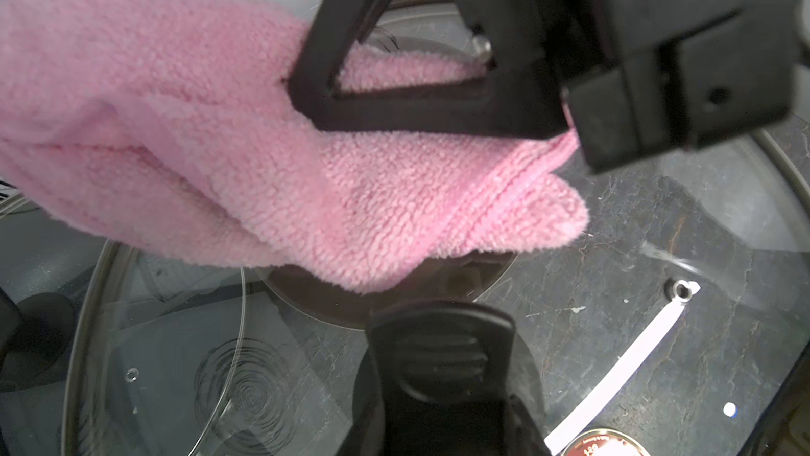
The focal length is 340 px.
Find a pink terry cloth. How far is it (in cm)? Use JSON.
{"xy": [127, 110], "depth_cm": 8.5}
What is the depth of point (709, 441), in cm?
33.7
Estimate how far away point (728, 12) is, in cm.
4.4
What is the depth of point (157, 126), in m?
0.084
